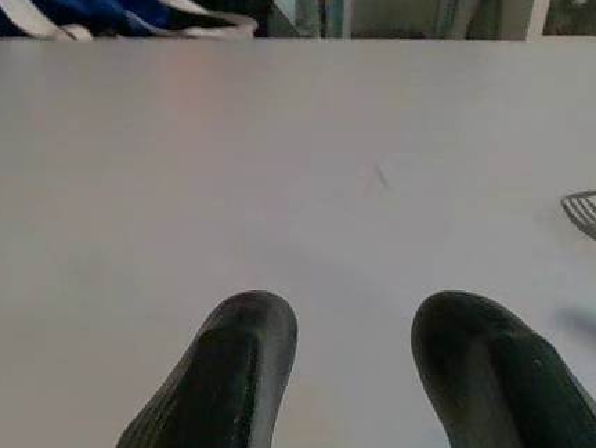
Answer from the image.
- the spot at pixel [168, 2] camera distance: 86.4 centimeters
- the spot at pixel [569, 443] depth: 6.0 centimeters
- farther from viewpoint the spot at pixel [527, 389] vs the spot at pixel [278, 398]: The spot at pixel [278, 398]
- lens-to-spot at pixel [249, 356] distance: 7.3 centimeters
